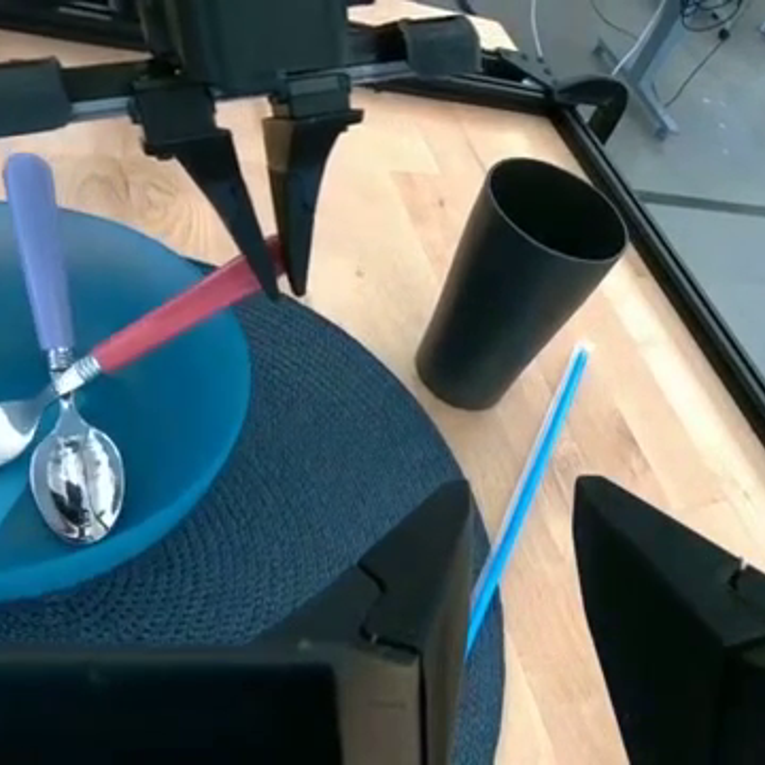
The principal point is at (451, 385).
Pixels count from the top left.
Give the black cup's location relative to the fingertip point as (x, y, z) in centimeters; axes follow the camera with x right, y down, z forward. -> (2.5, -6.7, 21.6)
Estimate the blue straw's position minus the fingertip point, component-wise along the camera axes x right, y down, z forward, in centimeters. -> (3.1, 3.7, 27.4)
Locate the purple handle relative to the gripper fingertips. Express the answer as x, y, z in centimeters on the camera axes x right, y down, z forward. -> (-16.8, -9.8, 14.4)
